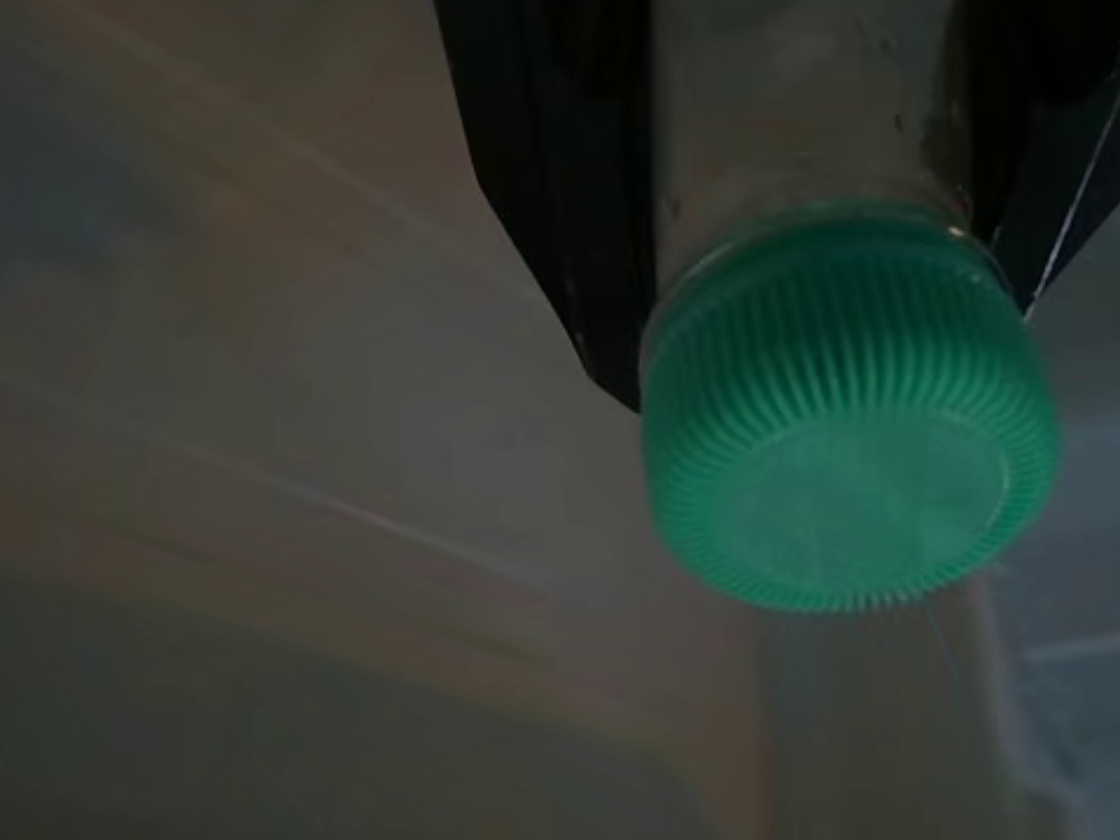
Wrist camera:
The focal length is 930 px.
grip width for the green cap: 30mm.
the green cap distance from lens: 65mm.
